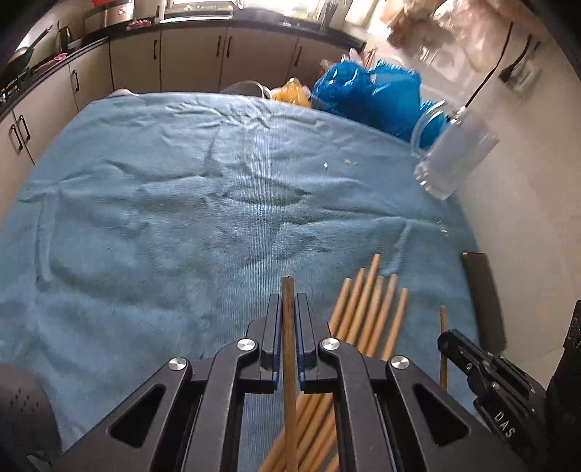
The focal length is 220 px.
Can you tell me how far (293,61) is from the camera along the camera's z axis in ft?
2.924

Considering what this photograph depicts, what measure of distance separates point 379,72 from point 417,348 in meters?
0.590

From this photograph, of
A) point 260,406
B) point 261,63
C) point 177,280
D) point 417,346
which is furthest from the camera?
point 261,63

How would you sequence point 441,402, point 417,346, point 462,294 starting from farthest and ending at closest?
point 462,294 → point 417,346 → point 441,402

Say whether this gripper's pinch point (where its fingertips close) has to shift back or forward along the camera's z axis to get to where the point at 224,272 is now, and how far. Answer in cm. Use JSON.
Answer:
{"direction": "forward", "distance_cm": 2.8}

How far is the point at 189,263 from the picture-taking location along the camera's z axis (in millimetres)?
154

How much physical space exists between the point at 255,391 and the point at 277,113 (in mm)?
327

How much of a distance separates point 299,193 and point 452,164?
0.832ft

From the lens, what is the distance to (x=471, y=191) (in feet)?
1.253

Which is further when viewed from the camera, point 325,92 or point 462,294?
point 325,92

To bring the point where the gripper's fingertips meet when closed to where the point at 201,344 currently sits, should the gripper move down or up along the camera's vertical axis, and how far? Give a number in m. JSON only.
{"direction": "down", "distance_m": 0.032}

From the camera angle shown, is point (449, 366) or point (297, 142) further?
point (297, 142)

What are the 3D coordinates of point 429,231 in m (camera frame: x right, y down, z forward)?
(0.183, -0.015, 0.250)

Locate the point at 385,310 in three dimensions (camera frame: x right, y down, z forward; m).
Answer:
(0.083, 0.058, 0.173)

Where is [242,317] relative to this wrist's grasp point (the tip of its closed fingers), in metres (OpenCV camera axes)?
(-0.032, 0.017, 0.016)

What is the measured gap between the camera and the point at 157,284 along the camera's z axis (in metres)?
0.139

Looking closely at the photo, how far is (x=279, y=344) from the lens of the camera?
0.271ft

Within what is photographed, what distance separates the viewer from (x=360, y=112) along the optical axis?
1.596 ft

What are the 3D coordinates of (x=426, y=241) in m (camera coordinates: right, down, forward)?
(0.170, -0.001, 0.239)

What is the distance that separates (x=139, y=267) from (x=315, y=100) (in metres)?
0.632

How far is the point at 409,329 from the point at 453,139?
0.893ft

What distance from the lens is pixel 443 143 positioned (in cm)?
25.2

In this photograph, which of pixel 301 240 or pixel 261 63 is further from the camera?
pixel 261 63

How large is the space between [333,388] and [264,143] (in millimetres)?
248

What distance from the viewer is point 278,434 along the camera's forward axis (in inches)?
4.31

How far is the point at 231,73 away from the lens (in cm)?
92.6

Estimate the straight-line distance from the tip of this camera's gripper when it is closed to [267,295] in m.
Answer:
0.032
